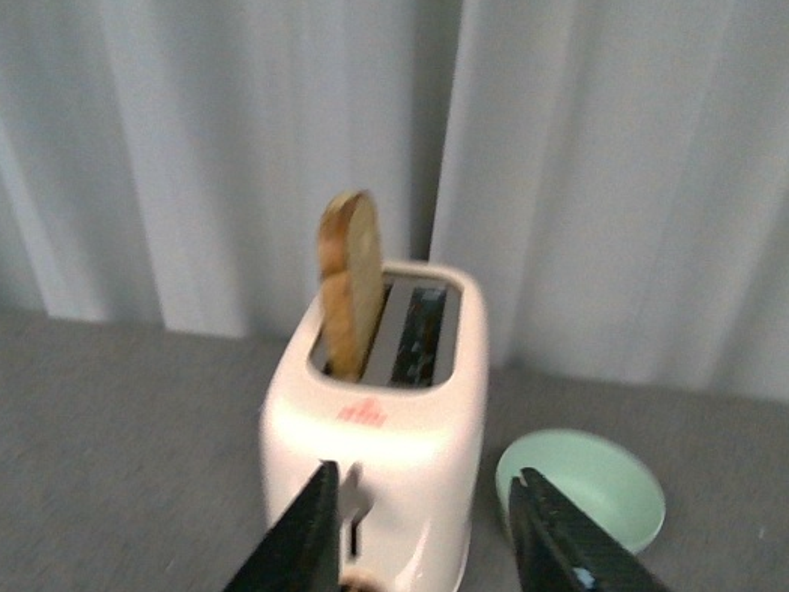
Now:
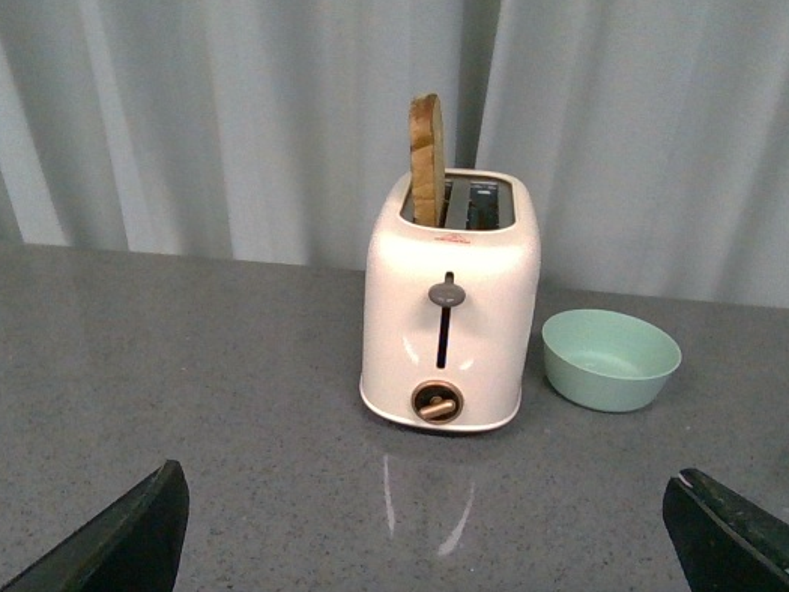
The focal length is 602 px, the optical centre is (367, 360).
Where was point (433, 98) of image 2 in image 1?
[353, 204]
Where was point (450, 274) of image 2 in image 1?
[357, 466]
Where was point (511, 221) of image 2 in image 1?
[449, 367]
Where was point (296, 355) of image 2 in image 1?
[210, 480]
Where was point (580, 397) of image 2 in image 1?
hidden
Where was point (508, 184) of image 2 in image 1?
[458, 289]
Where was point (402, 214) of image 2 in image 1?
[310, 359]
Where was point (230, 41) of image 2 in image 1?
[137, 93]
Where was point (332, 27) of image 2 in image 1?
[259, 76]
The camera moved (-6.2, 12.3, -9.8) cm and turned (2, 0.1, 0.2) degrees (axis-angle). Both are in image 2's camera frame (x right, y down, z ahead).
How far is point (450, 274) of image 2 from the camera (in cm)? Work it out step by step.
In image 1: (357, 466)
Lens distortion: small
Corrected for the turn = (357, 466) rotated by (-2, -0.1, -0.2) degrees = (356, 488)
Shift in y = 488 - 274 = 214 px
Pixels from centre = 488 - 360 = 128 px
Depth = (focal length × move down - pixels from centre × move ahead) / shift = (602 × 12.3 - 128 × (-9.8)) / 214 = (7404.6 - (-1254.4)) / 214 = 8659 / 214 = 40.5 cm
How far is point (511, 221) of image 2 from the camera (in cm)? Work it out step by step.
In image 1: (449, 367)
Lens distortion: small
Corrected for the turn = (449, 367) rotated by (-2, -0.1, -0.2) degrees = (448, 388)
Shift in y = 388 - 221 = 167 px
Pixels from centre = 388 - 360 = 28 px
Depth = (focal length × move down - pixels from centre × move ahead) / shift = (602 × 12.3 - 28 × (-9.8)) / 167 = (7404.6 - (-274.4)) / 167 = 7679 / 167 = 46.0 cm
